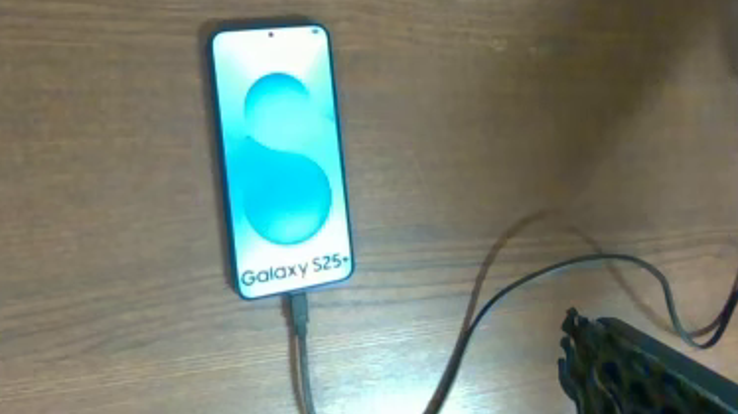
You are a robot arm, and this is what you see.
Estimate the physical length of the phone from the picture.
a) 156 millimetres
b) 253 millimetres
a) 156 millimetres
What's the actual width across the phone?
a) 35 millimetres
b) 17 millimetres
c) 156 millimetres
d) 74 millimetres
d) 74 millimetres
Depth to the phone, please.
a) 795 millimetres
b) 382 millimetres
b) 382 millimetres
